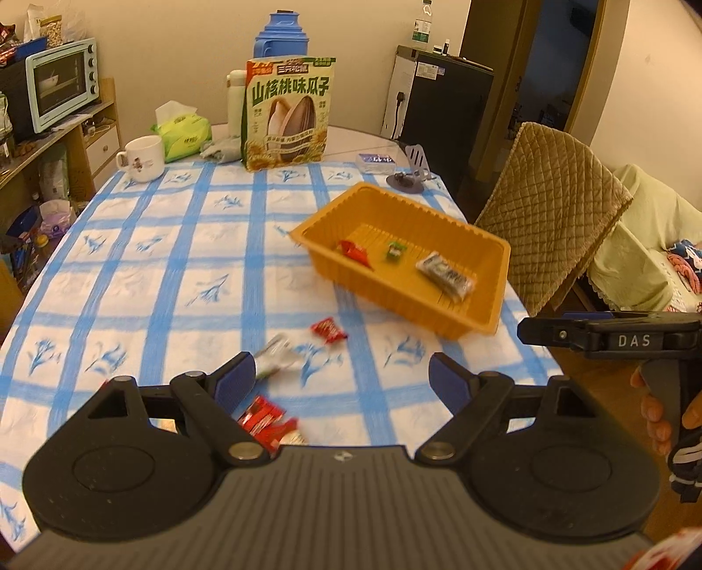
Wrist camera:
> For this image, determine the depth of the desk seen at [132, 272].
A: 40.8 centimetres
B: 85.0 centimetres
A
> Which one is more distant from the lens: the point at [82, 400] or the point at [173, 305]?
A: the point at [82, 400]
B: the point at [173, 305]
B
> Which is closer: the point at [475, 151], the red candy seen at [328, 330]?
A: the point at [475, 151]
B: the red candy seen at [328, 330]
B
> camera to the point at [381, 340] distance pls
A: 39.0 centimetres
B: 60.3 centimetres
A
